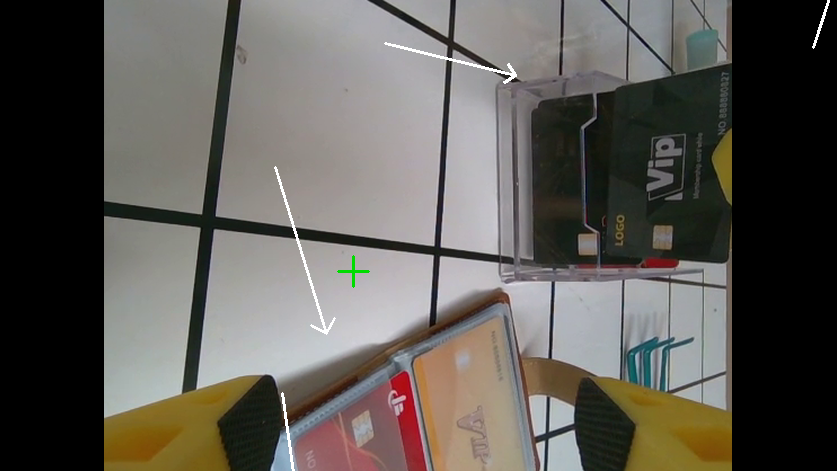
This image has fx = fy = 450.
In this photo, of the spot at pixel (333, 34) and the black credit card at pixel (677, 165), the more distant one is the black credit card at pixel (677, 165).
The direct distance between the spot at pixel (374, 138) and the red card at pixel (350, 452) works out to twelve centimetres.
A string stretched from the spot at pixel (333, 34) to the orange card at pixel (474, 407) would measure seventeen centimetres.
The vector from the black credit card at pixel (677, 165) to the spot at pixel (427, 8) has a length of thirteen centimetres.
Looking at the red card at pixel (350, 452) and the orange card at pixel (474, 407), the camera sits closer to the red card.
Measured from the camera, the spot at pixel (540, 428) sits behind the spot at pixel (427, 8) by five centimetres.
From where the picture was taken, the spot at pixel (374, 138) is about eighteen centimetres away.
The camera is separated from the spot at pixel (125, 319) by twelve centimetres.
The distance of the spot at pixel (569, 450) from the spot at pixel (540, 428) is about four centimetres.
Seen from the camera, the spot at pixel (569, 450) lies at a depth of twenty-eight centimetres.
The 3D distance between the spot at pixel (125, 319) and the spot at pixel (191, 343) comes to two centimetres.
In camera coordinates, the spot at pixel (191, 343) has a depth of thirteen centimetres.
